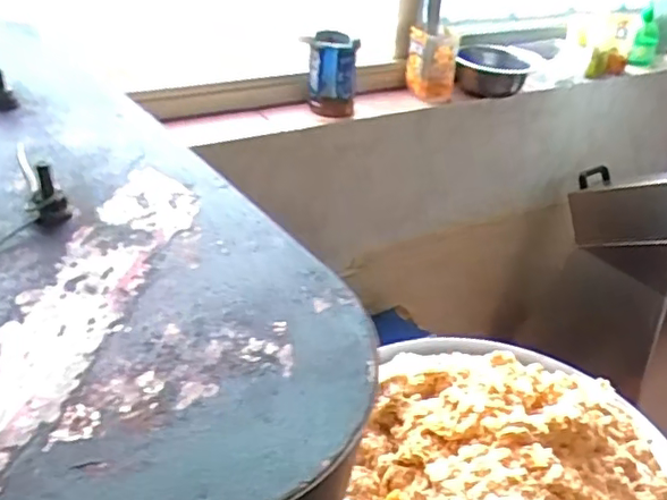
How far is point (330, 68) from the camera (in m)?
1.26
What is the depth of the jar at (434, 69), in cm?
142.2
